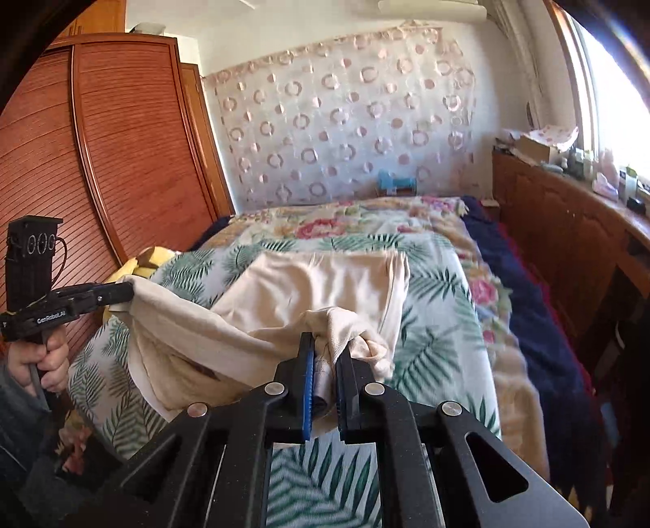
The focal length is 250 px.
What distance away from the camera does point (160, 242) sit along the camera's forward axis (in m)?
1.024

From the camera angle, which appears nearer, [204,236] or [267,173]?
[204,236]

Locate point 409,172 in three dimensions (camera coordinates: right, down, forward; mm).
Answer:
(695, -861, 1842)

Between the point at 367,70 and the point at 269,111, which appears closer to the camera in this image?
the point at 367,70

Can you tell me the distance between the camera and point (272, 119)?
182.0 cm

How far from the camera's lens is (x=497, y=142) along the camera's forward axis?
1457 millimetres

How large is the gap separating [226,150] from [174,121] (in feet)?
3.719

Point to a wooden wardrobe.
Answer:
(114, 154)

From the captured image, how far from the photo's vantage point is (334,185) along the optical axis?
205.9 centimetres

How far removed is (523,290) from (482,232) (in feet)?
1.347

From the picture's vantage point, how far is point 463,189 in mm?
1767

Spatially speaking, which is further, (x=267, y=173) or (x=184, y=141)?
(x=267, y=173)

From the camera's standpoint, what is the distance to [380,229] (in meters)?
1.115

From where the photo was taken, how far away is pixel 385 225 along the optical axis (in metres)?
1.147

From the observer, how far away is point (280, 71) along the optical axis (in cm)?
154.9

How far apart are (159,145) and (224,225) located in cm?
63.4

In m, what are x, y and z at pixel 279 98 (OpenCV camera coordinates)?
(-0.361, -1.495, 1.697)

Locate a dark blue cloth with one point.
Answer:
(540, 325)

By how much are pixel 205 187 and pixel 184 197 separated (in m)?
0.183
